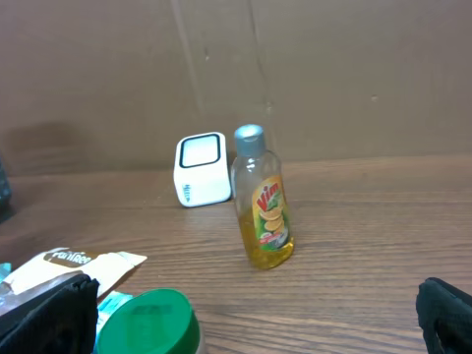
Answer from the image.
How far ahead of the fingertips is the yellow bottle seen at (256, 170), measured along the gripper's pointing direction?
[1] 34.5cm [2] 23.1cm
[2] 23.1cm
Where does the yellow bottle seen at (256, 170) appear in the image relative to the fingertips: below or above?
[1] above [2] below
[1] above
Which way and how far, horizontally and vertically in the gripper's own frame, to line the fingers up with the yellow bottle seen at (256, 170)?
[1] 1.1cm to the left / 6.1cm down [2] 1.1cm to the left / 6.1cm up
[1] 1.1cm to the left / 6.1cm down
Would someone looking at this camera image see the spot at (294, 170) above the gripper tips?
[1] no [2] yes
[2] yes
